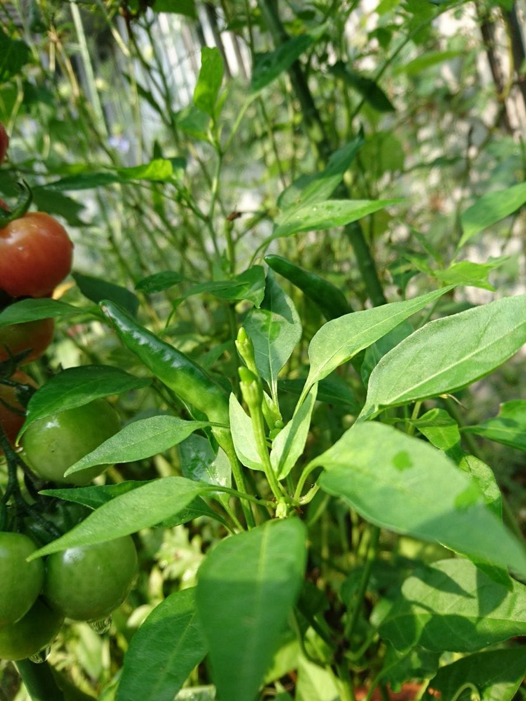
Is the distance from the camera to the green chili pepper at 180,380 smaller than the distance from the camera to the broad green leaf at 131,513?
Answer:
No
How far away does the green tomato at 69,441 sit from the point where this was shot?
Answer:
Somewhere near 35.6cm.
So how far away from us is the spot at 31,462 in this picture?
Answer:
Looks like 35.8cm.
